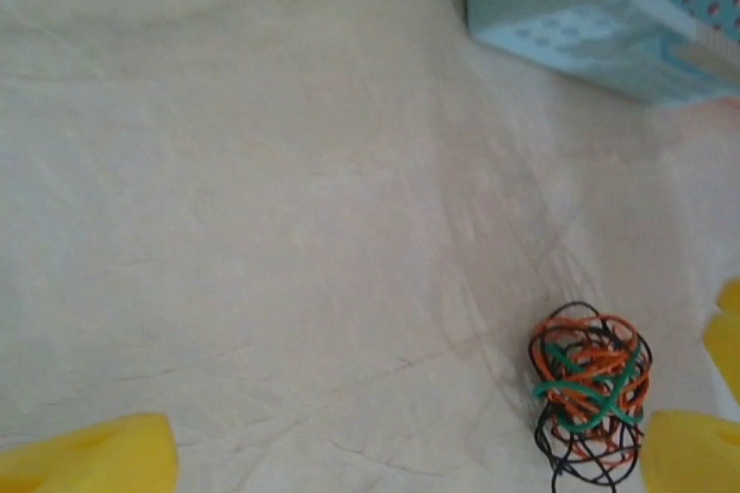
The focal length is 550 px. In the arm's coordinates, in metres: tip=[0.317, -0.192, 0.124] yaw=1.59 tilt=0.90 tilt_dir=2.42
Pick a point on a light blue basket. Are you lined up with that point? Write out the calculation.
Light blue basket: at (662, 2)
Where the gripper would land if it went straight down: (189, 387)
Error right in the image ≈ 0.142 m
Error up in the image ≈ 0.142 m
Image right, in the arm's axes = (cos(yaw), sin(yaw)) = (cos(1.59), sin(1.59)) = (-0.019, 1.000)
Image up, in the arm's axes = (-sin(yaw), cos(yaw)) = (-1.000, -0.019)
Move = error right × image right + error up × image up = 0.142 × (-0.019, 1.000) + 0.142 × (-1.000, -0.019) = (-0.145, 0.139) m
New position = tip + move = (0.317, -0.192) + (-0.145, 0.139) = (0.172, -0.053) m
Distance to move = √((-0.145)² + 0.139²) = 0.201 m
Lined up (within 0.02 m)? 0.201 ≥ 0.02, so no
